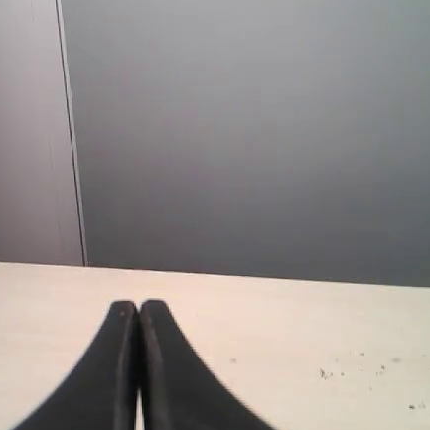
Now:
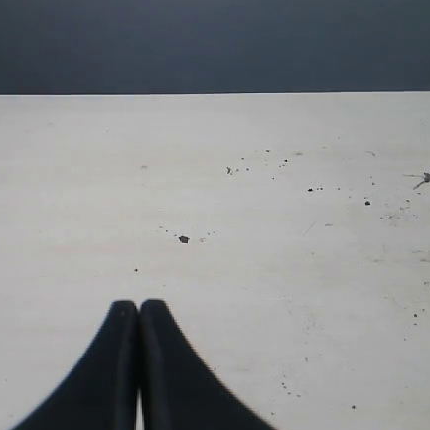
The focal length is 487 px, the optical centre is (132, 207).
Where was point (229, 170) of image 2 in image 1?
[323, 374]
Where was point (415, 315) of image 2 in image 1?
out of view
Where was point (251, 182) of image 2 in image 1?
[347, 391]
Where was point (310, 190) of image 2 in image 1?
[411, 407]
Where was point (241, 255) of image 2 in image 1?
out of view
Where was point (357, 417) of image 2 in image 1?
out of view
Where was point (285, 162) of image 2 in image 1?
[382, 369]
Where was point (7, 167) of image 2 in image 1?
hidden
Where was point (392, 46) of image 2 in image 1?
out of view
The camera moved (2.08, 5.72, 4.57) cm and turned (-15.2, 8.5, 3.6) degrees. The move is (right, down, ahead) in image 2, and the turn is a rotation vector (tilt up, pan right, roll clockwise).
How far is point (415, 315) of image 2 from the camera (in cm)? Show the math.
Same point in image 1: out of view, so can't triangulate
Estimated depth ≈ 33.9 cm
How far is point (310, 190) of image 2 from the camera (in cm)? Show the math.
Same point in image 1: (411, 407)
Lens distortion: small
Without the rotation = (411, 407) rotated by (15.2, -8.5, -3.6) degrees = (315, 246)
Parallax in y = 246 − 190 = 56 px
Pixels from centre = 246 − 207 = 39 px
Depth = (focal length × move down − pixels from centre × move ahead) ÷ parallax = (487 × 5.72 − 39 × 4.57) ÷ 56 = (2785.64 − 178.23) ÷ 56 = 2607.41 ÷ 56 = 46.6 cm
